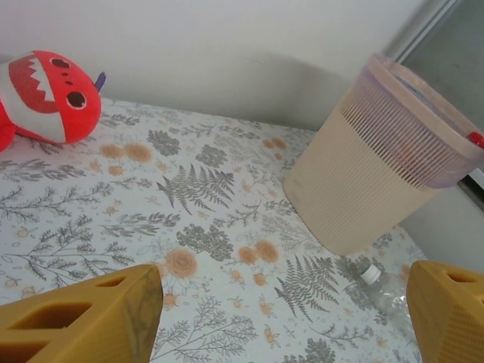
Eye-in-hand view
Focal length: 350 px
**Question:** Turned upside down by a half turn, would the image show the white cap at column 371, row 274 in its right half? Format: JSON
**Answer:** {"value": "no"}

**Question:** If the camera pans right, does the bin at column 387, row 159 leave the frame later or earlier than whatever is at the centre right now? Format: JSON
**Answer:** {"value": "later"}

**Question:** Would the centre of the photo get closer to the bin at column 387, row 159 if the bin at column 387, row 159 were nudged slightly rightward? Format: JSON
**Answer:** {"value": "no"}

